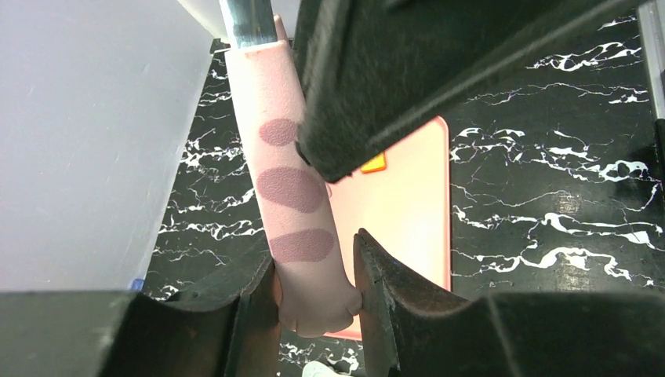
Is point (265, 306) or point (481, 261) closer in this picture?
point (265, 306)

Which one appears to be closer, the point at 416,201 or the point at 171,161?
the point at 416,201

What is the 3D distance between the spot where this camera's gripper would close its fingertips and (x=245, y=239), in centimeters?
40.6

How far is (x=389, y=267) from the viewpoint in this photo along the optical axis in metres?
0.097

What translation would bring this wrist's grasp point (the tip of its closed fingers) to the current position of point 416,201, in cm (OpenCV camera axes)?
(12.1, -0.5, 29.8)

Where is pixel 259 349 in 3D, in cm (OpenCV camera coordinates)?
(-1.7, 4.0, 8.6)

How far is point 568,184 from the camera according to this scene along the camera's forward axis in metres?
0.392

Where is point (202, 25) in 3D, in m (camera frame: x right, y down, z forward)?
(-0.261, -0.351, 0.711)

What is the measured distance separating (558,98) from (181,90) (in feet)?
2.083

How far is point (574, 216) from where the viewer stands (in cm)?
37.8

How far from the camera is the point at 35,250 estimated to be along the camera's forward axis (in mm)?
463

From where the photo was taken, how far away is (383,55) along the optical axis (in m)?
0.065

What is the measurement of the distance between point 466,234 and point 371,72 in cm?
39.3

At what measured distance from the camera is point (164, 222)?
23.96 inches

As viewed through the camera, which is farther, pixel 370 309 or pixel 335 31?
pixel 370 309

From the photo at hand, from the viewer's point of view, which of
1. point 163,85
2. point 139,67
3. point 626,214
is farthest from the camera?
point 163,85

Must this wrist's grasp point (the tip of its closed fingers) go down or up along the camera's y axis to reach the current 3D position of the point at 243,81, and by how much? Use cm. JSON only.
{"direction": "up", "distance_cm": 4.9}

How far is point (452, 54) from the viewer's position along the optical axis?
65 mm

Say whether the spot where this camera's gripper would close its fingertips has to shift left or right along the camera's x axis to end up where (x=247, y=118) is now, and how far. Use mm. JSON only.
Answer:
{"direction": "left", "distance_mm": 21}

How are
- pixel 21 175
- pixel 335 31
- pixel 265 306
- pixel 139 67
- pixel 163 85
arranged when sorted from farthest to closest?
pixel 163 85, pixel 139 67, pixel 21 175, pixel 265 306, pixel 335 31

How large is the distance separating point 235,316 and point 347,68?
0.171 feet

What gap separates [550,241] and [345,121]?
0.404 metres

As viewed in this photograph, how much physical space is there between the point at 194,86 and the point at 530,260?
65.8 centimetres

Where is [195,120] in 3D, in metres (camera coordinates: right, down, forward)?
(-0.260, -0.141, 0.671)

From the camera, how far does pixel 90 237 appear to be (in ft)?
1.717

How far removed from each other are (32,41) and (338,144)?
1.931 feet

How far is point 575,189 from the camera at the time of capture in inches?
15.22
